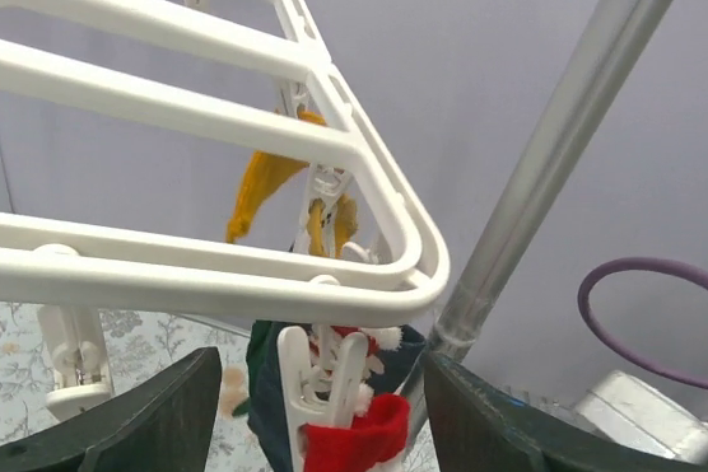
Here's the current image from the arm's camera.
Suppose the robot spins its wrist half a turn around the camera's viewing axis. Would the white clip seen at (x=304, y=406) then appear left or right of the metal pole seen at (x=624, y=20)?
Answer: right
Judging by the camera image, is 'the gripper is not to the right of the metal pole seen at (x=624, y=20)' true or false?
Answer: true
